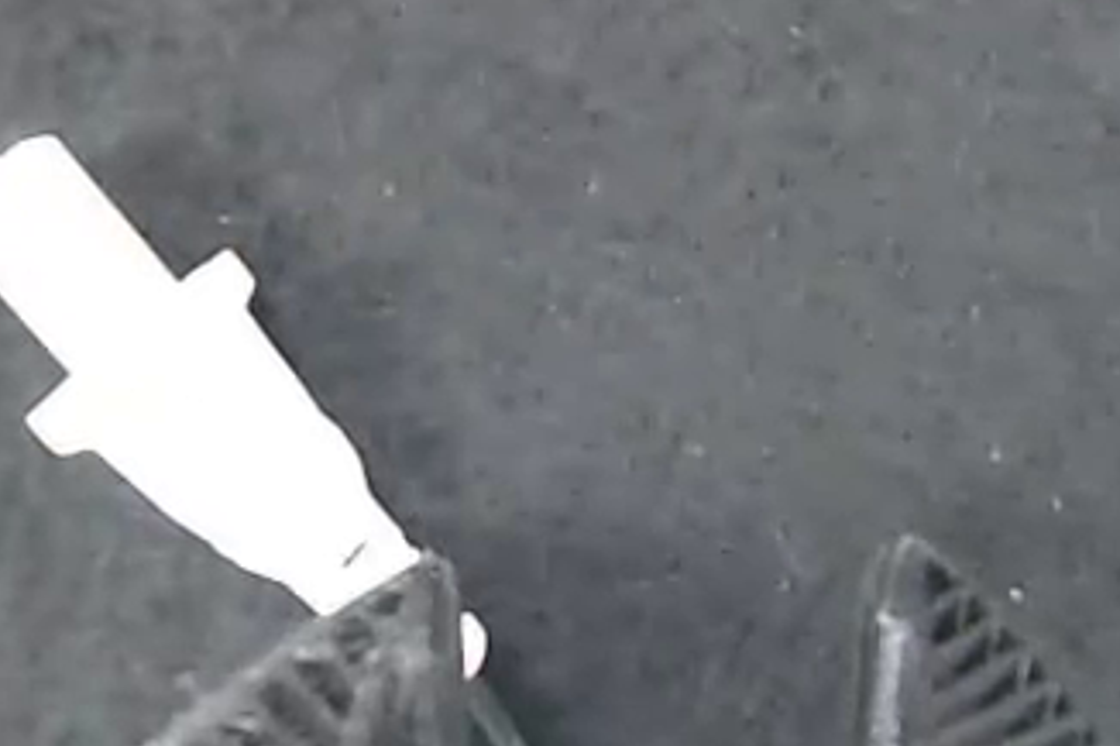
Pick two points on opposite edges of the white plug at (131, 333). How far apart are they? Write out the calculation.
Actual size ≈ 4.1 cm
Edges: (18, 144), (279, 581)
Size in pixels = sqrt((279 - 18)^2 + (581 - 144)^2) = 509 px
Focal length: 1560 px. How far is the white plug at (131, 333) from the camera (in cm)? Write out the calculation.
Depth = focal length * actual size / size in pixels = 1560 * 4.1 / 509 = 12.6 cm
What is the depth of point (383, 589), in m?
0.118
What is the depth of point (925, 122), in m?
0.133
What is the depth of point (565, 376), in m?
0.131
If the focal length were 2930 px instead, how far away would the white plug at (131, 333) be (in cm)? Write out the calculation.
Depth = focal length * actual size / size in pixels = 2930 * 4.1 / 509 = 23.6 cm
